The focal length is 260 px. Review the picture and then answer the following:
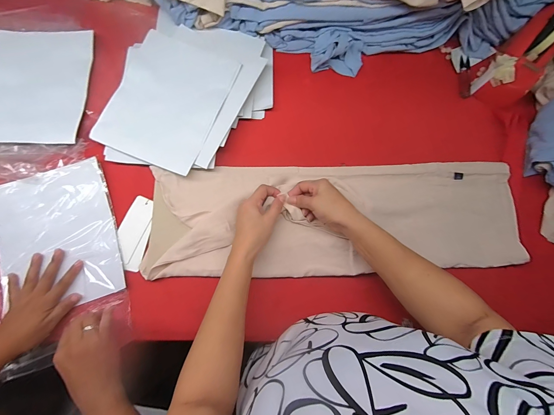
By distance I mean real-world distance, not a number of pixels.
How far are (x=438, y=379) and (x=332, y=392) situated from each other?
0.301 ft

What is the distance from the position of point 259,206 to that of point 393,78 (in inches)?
16.13

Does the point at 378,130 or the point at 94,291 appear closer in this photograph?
the point at 94,291

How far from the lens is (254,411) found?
23.3 centimetres

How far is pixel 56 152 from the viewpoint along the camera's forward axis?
19.51 inches

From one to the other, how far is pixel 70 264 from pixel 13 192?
17.8 centimetres

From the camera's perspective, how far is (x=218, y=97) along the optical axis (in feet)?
1.65

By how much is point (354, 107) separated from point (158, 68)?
0.41 metres

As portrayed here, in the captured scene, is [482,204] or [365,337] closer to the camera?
[365,337]

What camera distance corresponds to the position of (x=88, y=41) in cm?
53.3

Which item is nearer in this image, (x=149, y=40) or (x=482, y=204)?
(x=482, y=204)

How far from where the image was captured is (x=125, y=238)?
0.47 metres

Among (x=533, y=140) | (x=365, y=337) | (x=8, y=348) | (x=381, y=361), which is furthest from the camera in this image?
(x=533, y=140)

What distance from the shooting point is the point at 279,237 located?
0.45 meters

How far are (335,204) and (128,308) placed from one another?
39.0cm

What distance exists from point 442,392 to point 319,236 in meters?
0.26

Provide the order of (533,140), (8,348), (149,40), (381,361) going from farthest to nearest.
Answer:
(149,40) > (533,140) > (8,348) > (381,361)

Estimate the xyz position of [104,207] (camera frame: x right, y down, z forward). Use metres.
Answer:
(-0.318, 0.001, 0.475)

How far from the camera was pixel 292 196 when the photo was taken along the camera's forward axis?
1.447 ft

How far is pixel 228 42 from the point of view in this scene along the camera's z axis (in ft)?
1.73

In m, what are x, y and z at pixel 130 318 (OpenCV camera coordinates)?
(-0.247, 0.187, 0.436)

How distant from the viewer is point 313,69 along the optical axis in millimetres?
539

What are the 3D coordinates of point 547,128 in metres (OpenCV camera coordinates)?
(0.513, -0.150, 0.482)
